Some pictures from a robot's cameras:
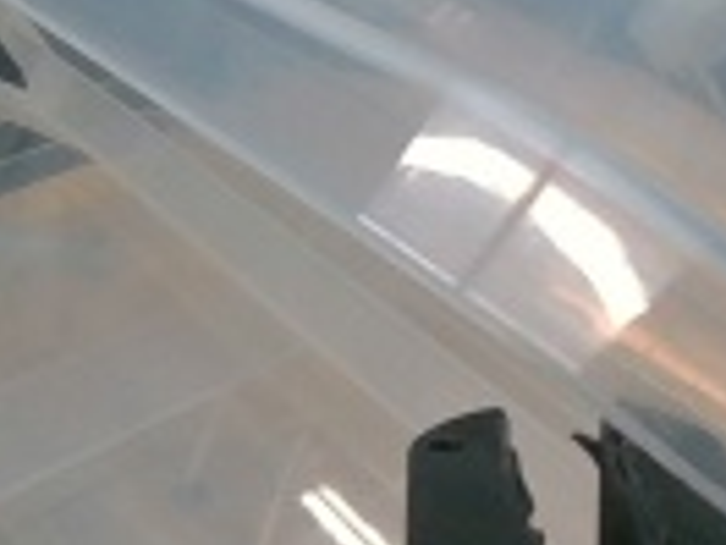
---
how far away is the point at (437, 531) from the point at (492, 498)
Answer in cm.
Roughly 0.7 cm.
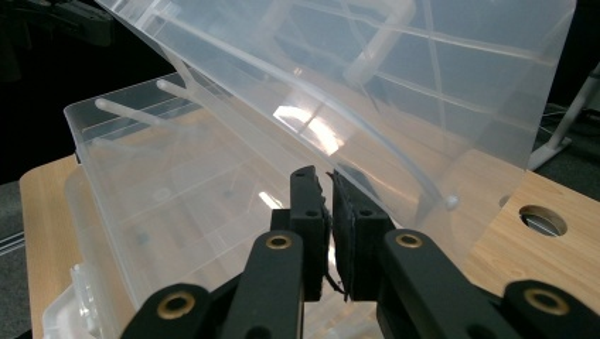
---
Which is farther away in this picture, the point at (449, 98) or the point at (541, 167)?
The point at (541, 167).
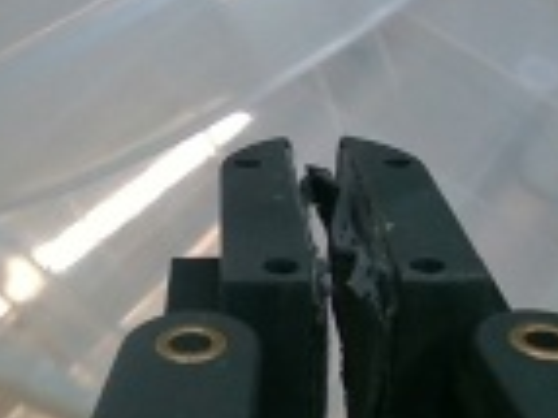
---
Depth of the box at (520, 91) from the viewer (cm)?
Roughly 42.8 cm.
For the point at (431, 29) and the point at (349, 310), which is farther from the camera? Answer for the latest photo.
The point at (431, 29).
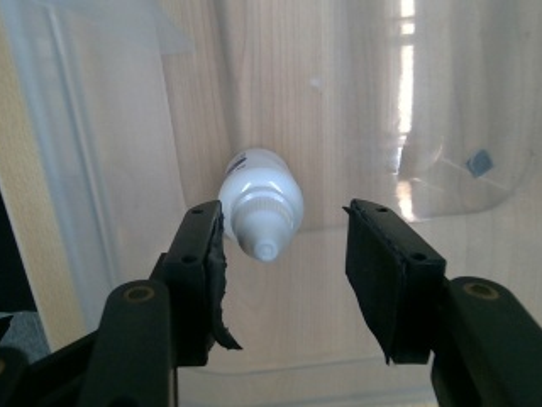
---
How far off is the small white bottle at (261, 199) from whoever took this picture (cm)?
Roughly 9.2 cm.
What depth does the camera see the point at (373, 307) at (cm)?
Roughly 8.7 cm.
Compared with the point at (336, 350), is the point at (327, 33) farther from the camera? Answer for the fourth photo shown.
No.
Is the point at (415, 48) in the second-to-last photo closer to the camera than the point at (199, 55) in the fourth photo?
No.
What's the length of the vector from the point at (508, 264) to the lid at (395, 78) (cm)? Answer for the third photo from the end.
Roughly 32.0 cm.
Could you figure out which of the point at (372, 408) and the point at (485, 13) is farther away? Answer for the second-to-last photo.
The point at (485, 13).
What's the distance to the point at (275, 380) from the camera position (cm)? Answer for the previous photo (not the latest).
Roughly 8.6 cm.
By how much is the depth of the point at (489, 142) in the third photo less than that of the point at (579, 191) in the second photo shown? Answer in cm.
87.4 cm.
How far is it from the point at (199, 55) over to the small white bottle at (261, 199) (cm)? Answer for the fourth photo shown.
Roughly 10.0 cm.
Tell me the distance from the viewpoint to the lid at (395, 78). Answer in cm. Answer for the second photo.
Roughly 10.8 cm.
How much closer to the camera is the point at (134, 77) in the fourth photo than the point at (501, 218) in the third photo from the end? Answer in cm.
21.3 cm.
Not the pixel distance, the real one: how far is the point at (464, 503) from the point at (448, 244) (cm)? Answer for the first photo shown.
Roughly 2.2 cm.
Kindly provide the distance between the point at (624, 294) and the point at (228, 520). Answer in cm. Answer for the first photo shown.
Roughly 29.3 cm.
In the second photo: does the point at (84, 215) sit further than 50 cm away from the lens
No.
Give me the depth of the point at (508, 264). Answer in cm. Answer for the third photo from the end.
Roughly 32.7 cm.
